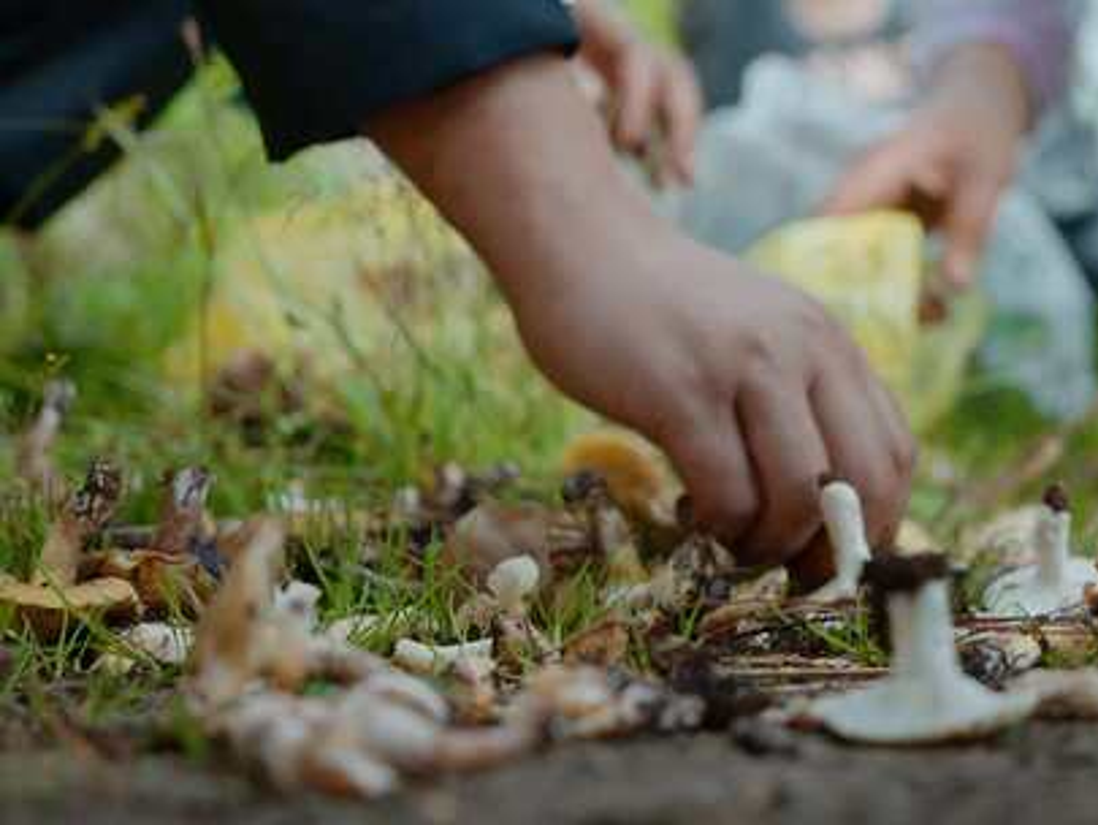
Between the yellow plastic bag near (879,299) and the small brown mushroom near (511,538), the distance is 51.7 centimetres.
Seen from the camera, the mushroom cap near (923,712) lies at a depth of 62.4 centimetres.
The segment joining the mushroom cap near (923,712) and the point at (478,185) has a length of 27.4 centimetres.
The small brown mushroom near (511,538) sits 84.5 centimetres from the camera.
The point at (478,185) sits 82.8 centimetres from the camera.
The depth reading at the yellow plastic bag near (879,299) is 133.3 centimetres.
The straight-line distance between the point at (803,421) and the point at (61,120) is 45.4 centimetres.
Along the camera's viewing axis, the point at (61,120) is 113.0 centimetres out.
